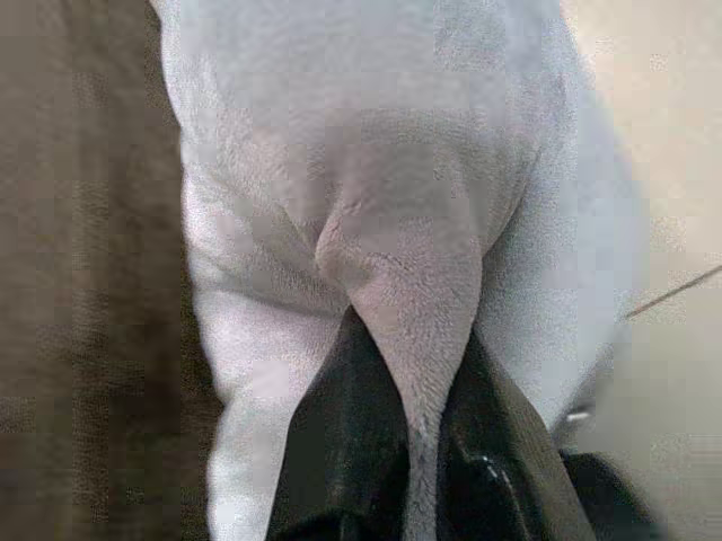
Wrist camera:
1. I want to know how far the spot at pixel (390, 349) is from the camera. Give it in cm.
6.4 centimeters
2. For this image, determine the depth of the spot at pixel (332, 20). Give it in cm.
6.8 centimeters
3. Depth reading at the spot at pixel (412, 441)? Give it in cm.
6.0 centimeters
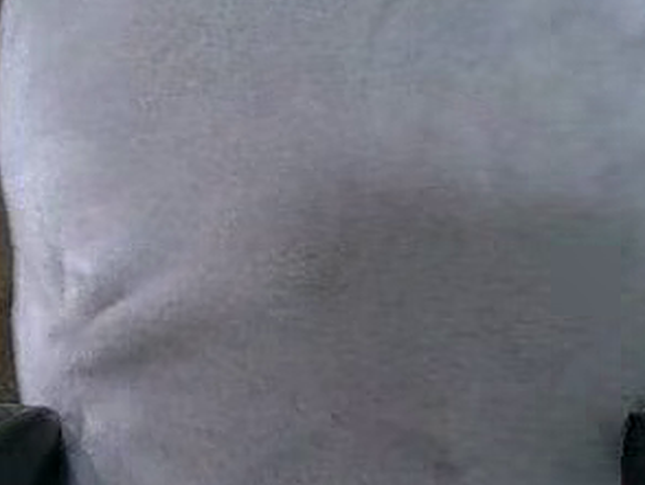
4. I want to know how far the spot at pixel (474, 352) is from the camera. Give it in cm.
9.7 centimeters
5. For this image, determine the depth of the spot at pixel (38, 238). Give it in cm.
11.1 centimeters
6. Depth reading at the spot at pixel (47, 38)? Give it in cm.
12.1 centimeters
